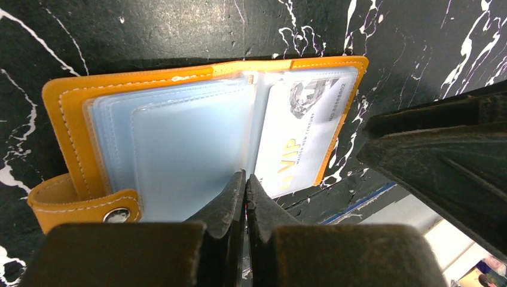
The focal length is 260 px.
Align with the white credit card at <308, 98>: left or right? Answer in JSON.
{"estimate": "right"}
